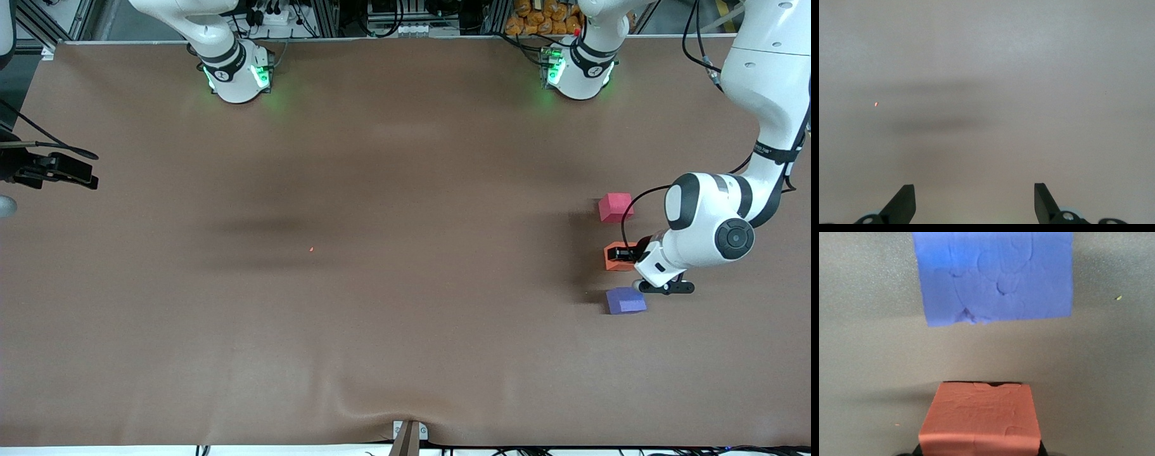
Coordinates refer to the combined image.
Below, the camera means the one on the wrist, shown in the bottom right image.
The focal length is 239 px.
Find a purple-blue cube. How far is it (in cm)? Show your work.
Position in the image: (994, 262)
Endpoints: (918, 267), (1072, 267)
Apparent size = 1072 − 918 = 154 px
True size ≈ 6.0 cm
Depth = focal length × true size ÷ apparent size = 239 × 6.0 ÷ 154 = 9.3 cm
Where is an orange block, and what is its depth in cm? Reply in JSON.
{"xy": [979, 422], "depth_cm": 12.5}
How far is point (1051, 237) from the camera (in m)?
0.090
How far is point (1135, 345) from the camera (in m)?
0.167
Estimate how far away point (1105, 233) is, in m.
0.143
